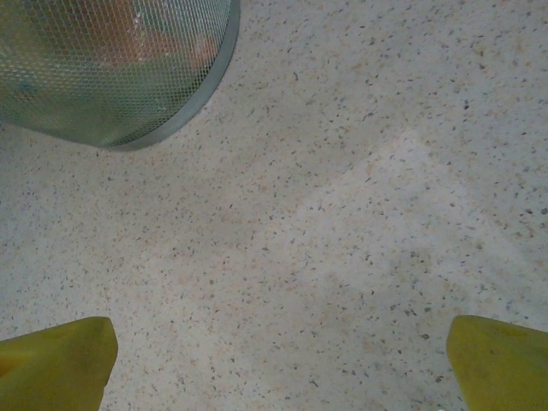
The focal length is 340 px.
The depth of the bin at (111, 68) is 21.3 centimeters.
Between the surface at (95, 122) and the surface at (83, 66), the more distant from the lens is the surface at (95, 122).
The depth gap between the surface at (31, 20) and the farther surface at (420, 374) is 2.9 centimeters.
Between the surface at (180, 217) and the surface at (393, 217), the nearer to the camera turns out to be the surface at (393, 217).
In camera coordinates, the surface at (226, 156) has a depth of 26.5 centimeters.
The estimated distance from the bin at (111, 68) to the surface at (226, 156) is 9.7 centimeters.
